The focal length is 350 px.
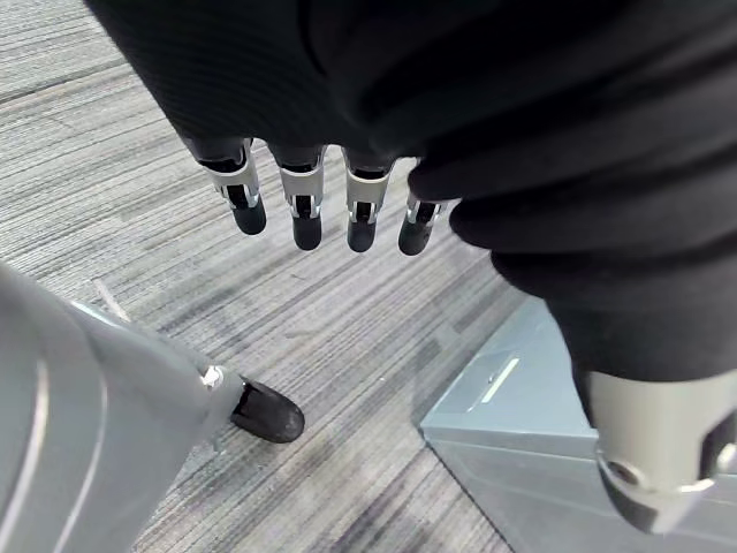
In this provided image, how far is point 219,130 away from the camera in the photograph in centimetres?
8.9

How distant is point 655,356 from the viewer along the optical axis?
0.232ft

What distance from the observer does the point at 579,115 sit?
0.046 m

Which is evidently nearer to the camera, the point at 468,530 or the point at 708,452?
the point at 708,452

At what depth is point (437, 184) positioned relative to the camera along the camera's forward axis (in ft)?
0.223

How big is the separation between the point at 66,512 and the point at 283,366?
41.1 centimetres

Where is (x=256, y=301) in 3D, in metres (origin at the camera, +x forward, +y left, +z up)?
(0.569, 0.201, -0.023)

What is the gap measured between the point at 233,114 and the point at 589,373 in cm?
10.5

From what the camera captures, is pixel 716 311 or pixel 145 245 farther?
pixel 145 245

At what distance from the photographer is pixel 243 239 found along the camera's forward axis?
59.3 cm

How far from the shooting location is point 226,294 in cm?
55.6

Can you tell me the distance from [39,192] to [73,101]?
0.170 meters

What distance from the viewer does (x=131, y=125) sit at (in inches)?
22.89

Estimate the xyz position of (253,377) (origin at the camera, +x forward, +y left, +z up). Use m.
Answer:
(0.535, 0.192, -0.138)

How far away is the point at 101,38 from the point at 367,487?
89.0 centimetres

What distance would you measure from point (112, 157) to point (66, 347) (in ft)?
1.786

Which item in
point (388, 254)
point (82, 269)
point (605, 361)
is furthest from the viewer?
point (388, 254)

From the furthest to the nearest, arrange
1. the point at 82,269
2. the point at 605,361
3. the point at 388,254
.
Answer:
the point at 388,254, the point at 82,269, the point at 605,361

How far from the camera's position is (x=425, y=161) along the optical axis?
69 millimetres

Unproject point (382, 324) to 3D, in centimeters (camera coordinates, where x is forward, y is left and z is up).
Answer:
(63.8, -0.7, -6.8)

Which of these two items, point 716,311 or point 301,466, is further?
point 301,466

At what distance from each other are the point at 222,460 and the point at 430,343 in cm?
38.4

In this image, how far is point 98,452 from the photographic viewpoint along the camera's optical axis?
0.532ft
